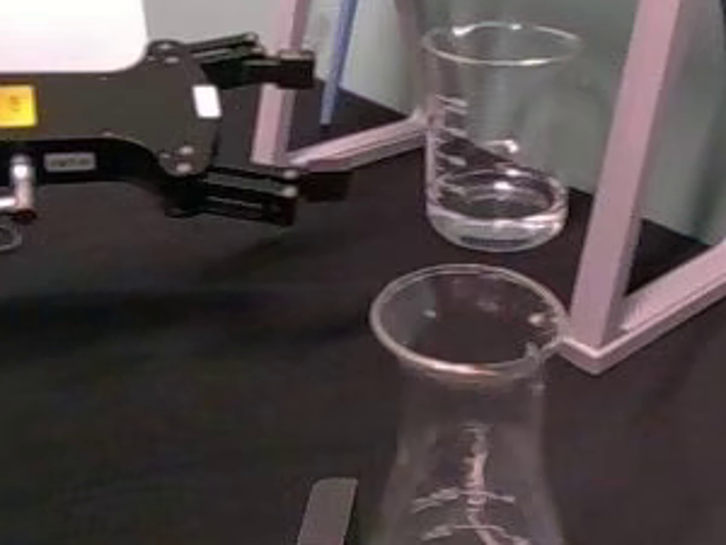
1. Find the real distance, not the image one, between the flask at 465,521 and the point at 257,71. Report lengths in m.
They're about 0.275 m apart.
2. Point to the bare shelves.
I don't see the bare shelves anywhere in the frame.
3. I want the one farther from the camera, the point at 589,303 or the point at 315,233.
The point at 315,233, by depth.
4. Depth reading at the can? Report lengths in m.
The camera can't see the can from here.
